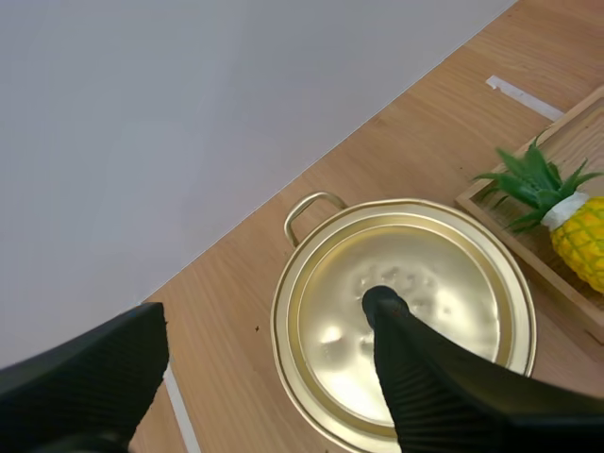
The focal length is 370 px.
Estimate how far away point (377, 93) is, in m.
0.395
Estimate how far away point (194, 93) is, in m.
0.283
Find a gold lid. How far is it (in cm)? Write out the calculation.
Position in the image: (443, 283)
Opposite edges: (282, 382), (507, 251)
Span in pixels = sqrt((507 - 282)^2 + (382 - 251)^2) = 260 px
Real span: about 17.1 cm
Distance = focal length * real span / span in pixels = 370 * 17.1 / 260 = 24.3 cm
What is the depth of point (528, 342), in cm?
21.0
